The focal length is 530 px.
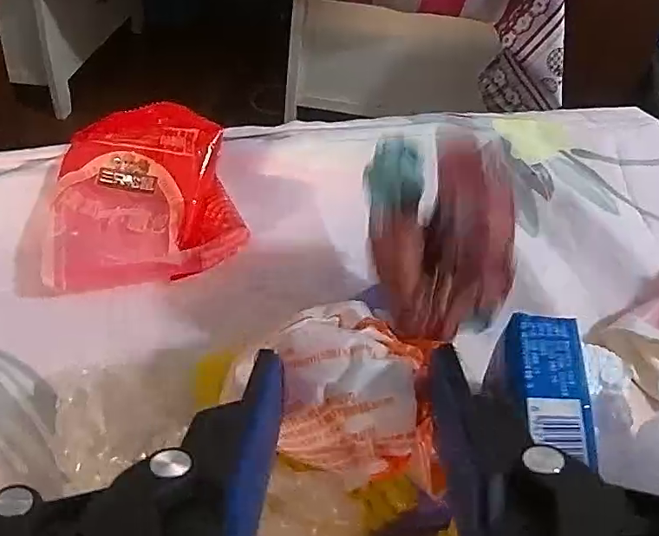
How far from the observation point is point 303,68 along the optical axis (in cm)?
95.2

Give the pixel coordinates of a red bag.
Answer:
(141, 196)

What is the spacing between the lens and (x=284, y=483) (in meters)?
0.132

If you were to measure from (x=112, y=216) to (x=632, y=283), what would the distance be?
9.96 inches

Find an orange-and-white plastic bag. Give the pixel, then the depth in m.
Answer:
[353, 395], 0.121 m

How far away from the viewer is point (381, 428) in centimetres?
11.7

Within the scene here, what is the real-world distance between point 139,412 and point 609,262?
23.1 cm

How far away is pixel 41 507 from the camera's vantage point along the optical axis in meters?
0.069

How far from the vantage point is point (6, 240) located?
222 mm

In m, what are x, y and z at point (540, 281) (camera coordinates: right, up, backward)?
(0.100, -0.007, -0.239)

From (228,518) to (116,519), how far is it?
17mm

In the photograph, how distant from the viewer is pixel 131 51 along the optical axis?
1261mm

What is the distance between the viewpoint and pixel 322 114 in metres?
1.070

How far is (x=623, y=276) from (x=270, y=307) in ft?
0.579

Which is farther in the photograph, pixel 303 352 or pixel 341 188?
pixel 341 188

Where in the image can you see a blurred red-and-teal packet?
(440, 238)

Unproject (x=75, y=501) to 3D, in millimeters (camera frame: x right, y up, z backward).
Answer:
(-41, -39, -74)

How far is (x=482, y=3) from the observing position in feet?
2.489

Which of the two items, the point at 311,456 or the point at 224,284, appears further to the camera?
the point at 224,284

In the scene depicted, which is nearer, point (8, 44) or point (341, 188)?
point (341, 188)
